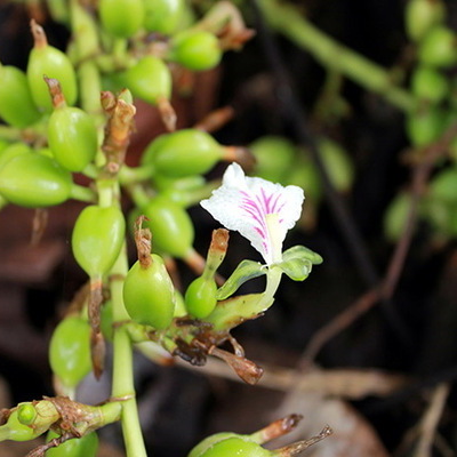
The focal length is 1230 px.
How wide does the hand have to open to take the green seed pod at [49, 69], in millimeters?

11mm

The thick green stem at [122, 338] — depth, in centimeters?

26.8cm

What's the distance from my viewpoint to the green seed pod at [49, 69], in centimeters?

28.3cm

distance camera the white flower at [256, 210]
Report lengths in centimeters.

25.5cm

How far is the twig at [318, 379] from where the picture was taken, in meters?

0.389m

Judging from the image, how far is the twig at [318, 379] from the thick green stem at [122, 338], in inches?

5.4in

